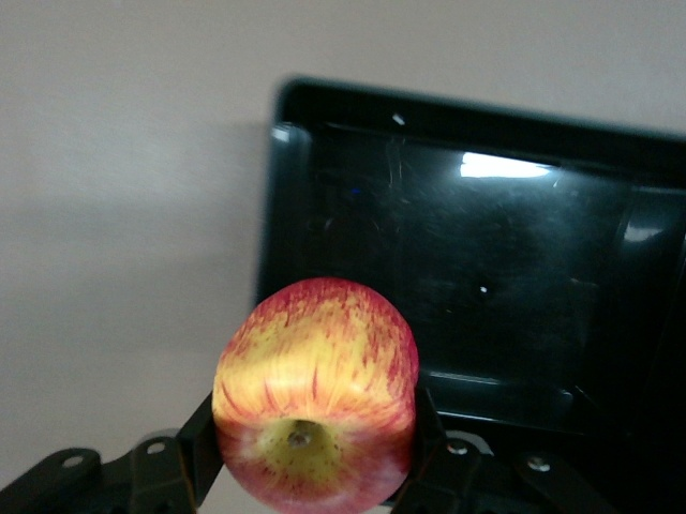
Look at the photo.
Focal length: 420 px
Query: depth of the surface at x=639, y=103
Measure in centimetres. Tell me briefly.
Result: Roughly 29.8 centimetres.
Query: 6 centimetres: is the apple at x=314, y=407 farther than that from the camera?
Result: Yes
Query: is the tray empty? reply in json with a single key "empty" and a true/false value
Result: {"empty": true}
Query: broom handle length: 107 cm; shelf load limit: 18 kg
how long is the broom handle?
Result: 107 cm
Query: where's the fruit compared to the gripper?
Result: it's held between the gripper's two black fingers.
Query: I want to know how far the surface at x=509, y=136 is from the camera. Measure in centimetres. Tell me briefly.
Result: About 25.7 centimetres.
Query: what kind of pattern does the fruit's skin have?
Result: red streaks over yellow
